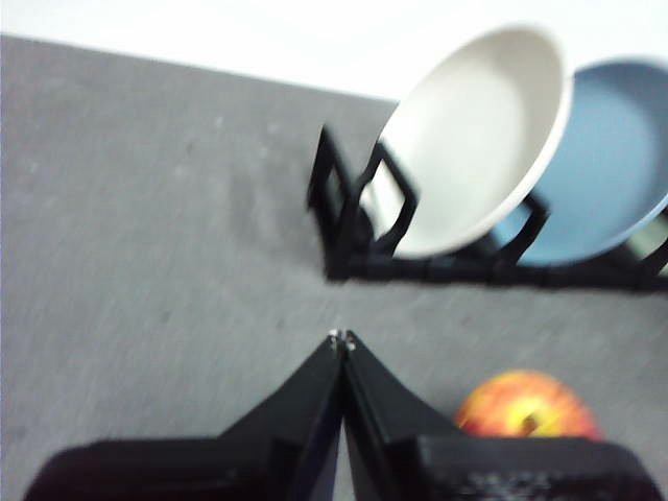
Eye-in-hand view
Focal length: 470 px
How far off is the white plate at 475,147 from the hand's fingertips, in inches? 12.5 in
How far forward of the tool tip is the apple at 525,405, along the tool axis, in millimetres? 78 mm
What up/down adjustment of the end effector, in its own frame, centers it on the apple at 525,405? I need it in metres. 0.081 m down
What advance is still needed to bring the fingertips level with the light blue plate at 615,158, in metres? 0.301 m
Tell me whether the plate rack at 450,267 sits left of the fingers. Nope
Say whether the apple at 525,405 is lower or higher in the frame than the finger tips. Lower
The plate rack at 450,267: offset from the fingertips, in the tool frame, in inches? 3.6 in right, 3.2 in down and 9.9 in forward
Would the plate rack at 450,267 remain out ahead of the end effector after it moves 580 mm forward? Nope
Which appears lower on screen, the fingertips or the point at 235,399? The point at 235,399
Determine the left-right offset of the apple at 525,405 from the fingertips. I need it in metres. 0.090 m right
